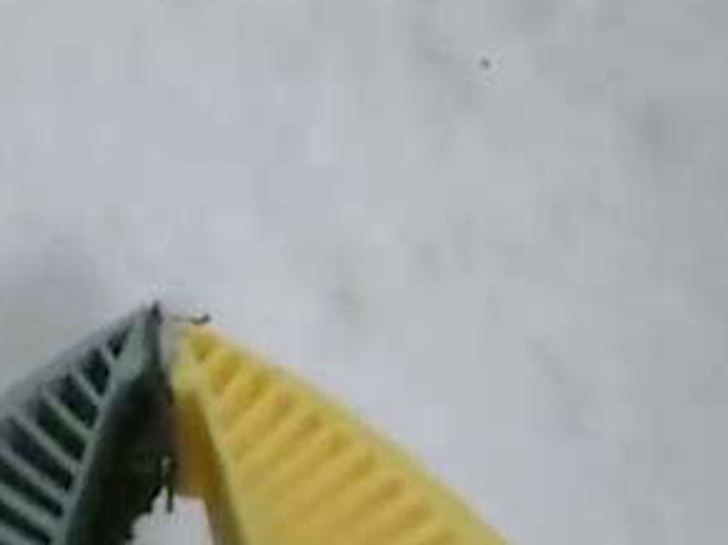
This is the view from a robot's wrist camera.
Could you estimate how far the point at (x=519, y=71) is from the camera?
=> 14.3 centimetres
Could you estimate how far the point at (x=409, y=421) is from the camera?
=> 14.1 centimetres
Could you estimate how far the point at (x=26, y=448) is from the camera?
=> 10.6 centimetres
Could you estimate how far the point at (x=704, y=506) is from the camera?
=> 14.2 centimetres
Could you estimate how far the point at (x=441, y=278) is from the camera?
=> 14.1 centimetres
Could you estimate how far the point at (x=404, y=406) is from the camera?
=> 14.1 centimetres
